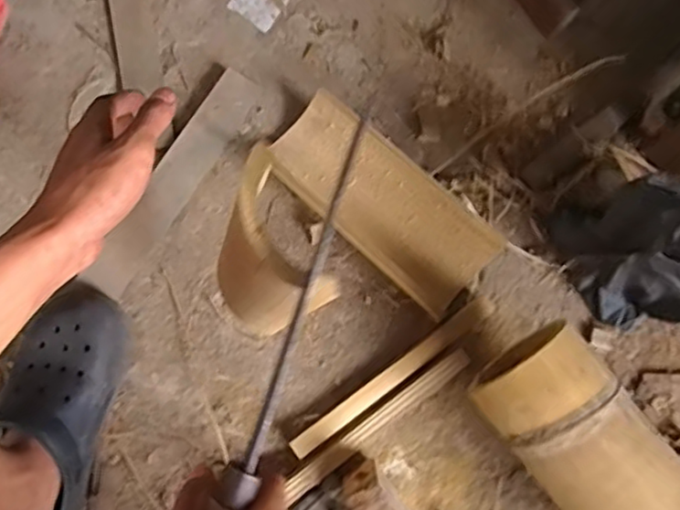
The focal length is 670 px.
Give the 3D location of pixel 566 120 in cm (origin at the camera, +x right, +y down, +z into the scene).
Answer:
(28.5, -17.5, 89.5)

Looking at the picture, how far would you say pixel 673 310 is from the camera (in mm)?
774

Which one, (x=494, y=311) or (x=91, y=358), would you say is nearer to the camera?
(x=91, y=358)

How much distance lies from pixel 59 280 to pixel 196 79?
50.0 centimetres

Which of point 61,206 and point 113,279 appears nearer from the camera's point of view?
point 61,206

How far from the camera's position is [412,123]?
869 mm

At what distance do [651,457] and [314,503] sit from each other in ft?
1.050

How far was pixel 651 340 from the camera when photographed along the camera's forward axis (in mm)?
834

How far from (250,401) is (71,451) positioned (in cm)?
19.4

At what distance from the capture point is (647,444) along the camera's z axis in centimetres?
66.4

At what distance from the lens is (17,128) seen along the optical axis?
77.1 centimetres

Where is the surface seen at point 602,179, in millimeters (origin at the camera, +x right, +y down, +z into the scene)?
(308, -92, 844)

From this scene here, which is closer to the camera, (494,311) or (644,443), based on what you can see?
(644,443)

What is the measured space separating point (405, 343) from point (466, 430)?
0.113 m

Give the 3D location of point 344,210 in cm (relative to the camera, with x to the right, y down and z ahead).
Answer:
(0.3, -5.5, 82.0)

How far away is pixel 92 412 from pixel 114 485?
10.5 cm

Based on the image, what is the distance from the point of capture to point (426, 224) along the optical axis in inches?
31.58

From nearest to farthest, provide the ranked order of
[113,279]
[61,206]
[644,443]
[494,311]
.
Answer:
1. [61,206]
2. [644,443]
3. [113,279]
4. [494,311]

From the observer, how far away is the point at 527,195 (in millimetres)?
843

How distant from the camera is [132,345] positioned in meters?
0.733

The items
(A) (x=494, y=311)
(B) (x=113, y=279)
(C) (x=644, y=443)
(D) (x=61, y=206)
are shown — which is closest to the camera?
(D) (x=61, y=206)

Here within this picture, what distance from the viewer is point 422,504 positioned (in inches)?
29.56

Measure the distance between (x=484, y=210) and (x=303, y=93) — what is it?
0.266 metres
